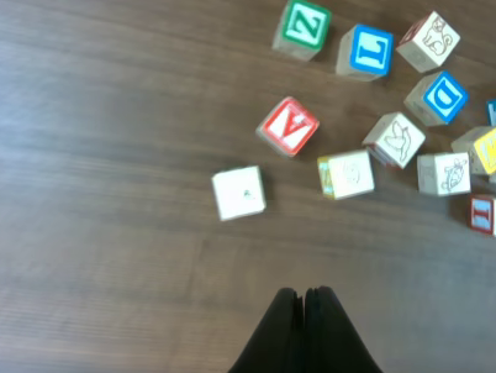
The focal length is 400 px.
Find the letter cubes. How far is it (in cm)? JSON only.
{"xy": [394, 138], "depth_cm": 29.3}
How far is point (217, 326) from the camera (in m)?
0.296
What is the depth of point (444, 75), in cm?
30.2
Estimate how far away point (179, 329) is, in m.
0.289
